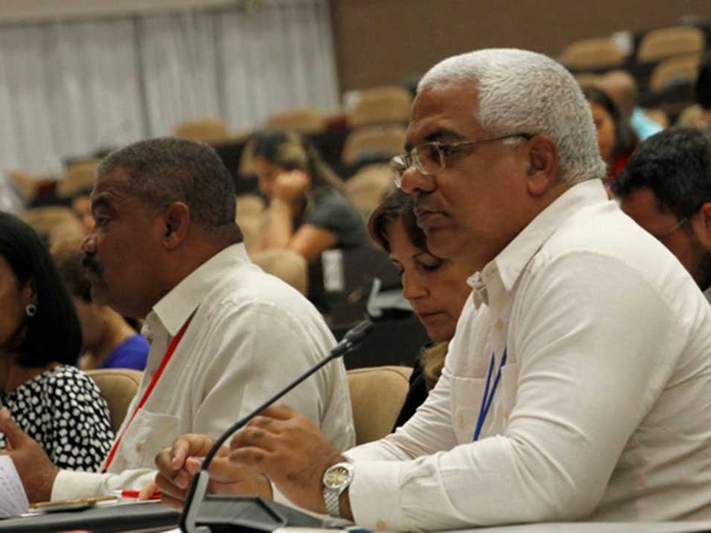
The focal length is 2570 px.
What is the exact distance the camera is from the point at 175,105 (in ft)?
104

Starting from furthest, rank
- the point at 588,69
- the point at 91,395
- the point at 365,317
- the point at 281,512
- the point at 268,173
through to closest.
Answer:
the point at 588,69, the point at 268,173, the point at 365,317, the point at 91,395, the point at 281,512

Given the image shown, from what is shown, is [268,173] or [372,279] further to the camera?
[268,173]

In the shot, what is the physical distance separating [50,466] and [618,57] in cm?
1954

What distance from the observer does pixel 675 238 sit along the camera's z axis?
566 cm

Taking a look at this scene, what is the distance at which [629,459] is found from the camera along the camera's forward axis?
355 cm

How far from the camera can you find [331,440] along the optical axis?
5.36m

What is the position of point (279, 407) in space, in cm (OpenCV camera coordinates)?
(-11, 20, 372)

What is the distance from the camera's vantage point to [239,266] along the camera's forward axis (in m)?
5.63

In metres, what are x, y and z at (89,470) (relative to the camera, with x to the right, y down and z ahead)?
(-0.62, 0.48, 6.02)

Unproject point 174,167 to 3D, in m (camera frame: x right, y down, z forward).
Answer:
(-0.40, -0.22, 5.69)

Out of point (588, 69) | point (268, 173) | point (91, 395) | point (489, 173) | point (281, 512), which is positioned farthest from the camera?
point (588, 69)

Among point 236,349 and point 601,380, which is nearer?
point 601,380

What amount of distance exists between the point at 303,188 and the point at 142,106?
17.0 metres

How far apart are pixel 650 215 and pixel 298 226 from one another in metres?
9.07

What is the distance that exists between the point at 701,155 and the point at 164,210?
46.3 inches

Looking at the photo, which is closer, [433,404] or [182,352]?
[433,404]

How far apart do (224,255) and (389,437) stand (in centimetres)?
132

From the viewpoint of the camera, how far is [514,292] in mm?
3792

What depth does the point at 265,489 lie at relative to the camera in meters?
4.08

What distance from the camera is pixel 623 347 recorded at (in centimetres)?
337

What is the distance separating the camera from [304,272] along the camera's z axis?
10.7 metres

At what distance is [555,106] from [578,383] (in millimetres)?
657
